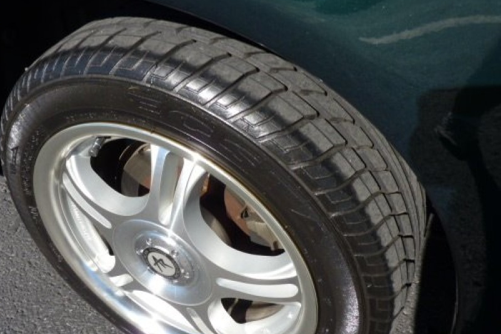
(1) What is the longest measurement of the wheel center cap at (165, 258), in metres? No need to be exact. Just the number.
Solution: 0.1
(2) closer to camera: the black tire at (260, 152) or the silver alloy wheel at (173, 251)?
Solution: black tire
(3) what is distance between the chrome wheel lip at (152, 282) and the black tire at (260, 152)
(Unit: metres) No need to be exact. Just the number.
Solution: 0.3
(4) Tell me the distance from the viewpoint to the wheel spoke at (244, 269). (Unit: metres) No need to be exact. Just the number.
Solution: 1.2
